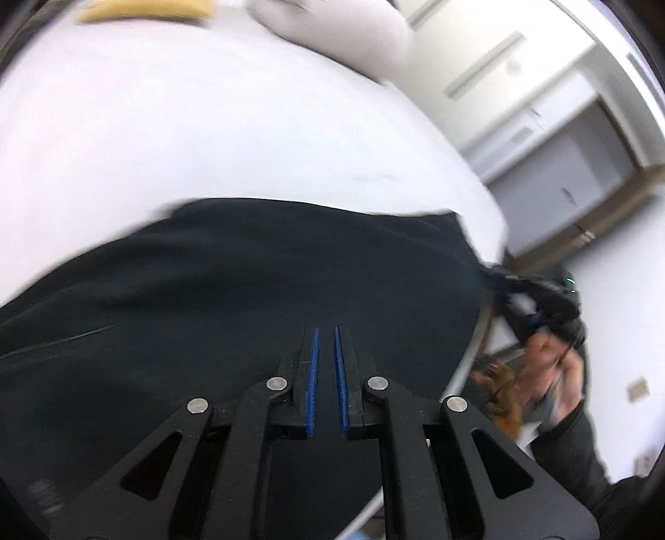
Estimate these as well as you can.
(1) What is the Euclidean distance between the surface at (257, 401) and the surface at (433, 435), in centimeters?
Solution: 6 cm
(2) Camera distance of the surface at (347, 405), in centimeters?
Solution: 7 cm
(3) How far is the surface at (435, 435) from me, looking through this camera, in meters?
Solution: 0.06 m
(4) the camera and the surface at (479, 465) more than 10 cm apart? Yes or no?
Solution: no
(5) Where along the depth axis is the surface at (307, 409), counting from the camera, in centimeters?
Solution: 7 cm
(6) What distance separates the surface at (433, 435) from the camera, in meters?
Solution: 0.07 m
